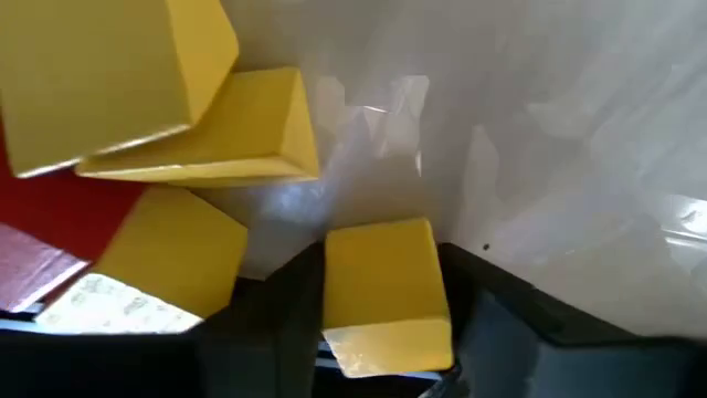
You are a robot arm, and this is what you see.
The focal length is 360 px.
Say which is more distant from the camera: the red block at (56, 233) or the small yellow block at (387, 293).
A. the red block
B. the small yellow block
B

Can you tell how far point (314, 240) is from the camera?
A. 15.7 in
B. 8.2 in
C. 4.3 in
C

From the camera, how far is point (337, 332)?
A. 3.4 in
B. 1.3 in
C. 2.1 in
A

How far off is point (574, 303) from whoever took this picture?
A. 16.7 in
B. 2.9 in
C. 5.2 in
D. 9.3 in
C

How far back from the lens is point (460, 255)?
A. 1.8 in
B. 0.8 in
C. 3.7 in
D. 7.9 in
C

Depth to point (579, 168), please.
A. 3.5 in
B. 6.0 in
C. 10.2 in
A

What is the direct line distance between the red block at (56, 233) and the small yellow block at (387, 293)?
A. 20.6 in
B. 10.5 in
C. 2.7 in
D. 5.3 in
C

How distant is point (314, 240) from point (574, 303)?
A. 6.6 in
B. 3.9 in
B

